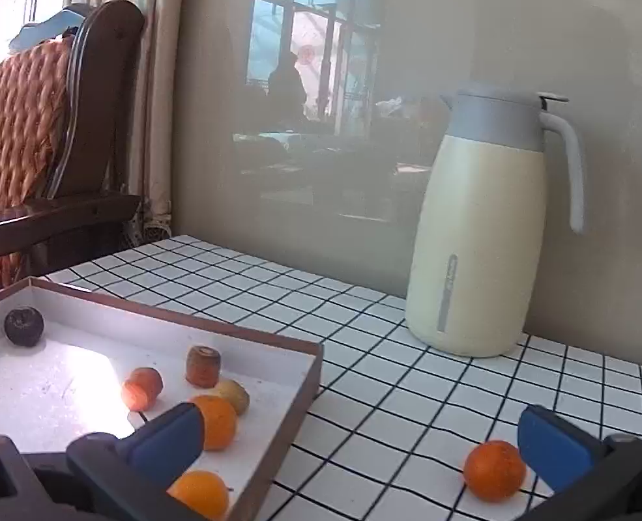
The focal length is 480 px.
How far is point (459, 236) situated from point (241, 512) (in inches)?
12.43

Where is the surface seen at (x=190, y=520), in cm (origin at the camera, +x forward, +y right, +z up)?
(6.1, -1.9, -3.6)

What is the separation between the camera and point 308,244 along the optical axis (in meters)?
0.70

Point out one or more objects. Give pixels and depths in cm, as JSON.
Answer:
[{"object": "loose orange", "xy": [494, 469], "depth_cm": 26.8}, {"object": "dark fruit", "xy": [23, 326], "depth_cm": 39.8}]

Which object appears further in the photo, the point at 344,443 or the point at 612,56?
the point at 612,56

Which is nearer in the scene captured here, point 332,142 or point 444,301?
point 444,301

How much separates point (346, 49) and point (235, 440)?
1.668 ft

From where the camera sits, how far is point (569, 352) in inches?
19.31

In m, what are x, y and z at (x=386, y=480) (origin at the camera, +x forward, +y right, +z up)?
(0.297, 0.042, -0.146)

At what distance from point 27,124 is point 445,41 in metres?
0.69

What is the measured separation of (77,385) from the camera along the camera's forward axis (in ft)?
1.17

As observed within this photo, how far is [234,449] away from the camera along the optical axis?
0.31m

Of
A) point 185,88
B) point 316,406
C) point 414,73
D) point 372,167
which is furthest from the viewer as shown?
point 185,88

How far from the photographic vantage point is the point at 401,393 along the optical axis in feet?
1.32

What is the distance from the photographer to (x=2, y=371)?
357 mm

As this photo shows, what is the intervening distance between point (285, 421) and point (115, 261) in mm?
457

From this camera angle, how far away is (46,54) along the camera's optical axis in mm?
714

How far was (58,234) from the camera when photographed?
64.3 cm
